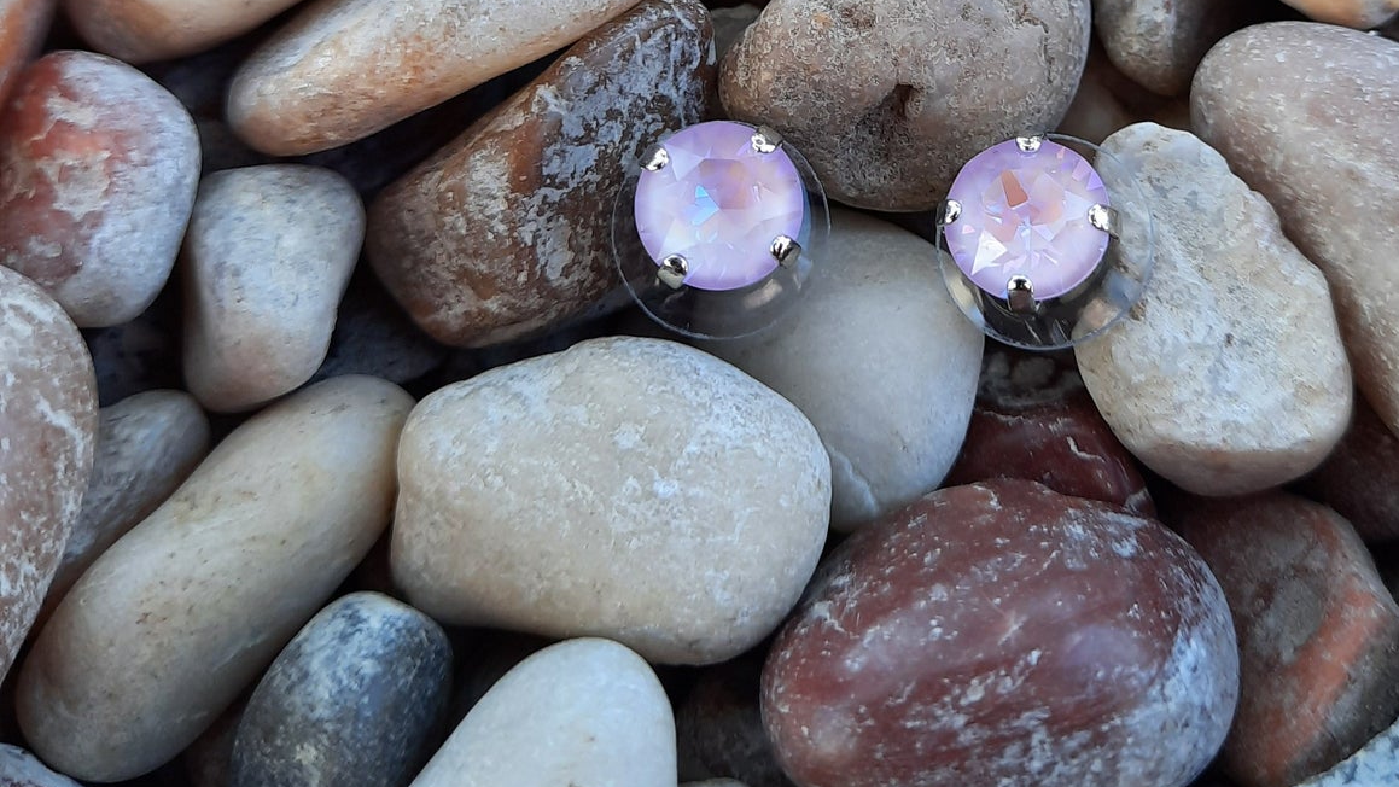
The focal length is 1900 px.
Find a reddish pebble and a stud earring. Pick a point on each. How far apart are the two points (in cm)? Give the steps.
Reddish pebble: at (1002, 669), depth ~ 9.2 cm
Stud earring: at (720, 229), depth ~ 10.1 cm
Difference across the image ~ 2.6 cm
Depth difference = 10.1 - 9.2 = 0.9 cm
Straight-line distance = sqrt(difference across the image**2 + depth difference**2) = sqrt(2.6**2 + 0.9**2) = 2.8 cm
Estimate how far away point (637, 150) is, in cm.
10.4
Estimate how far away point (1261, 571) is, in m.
0.102
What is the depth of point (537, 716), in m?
0.091
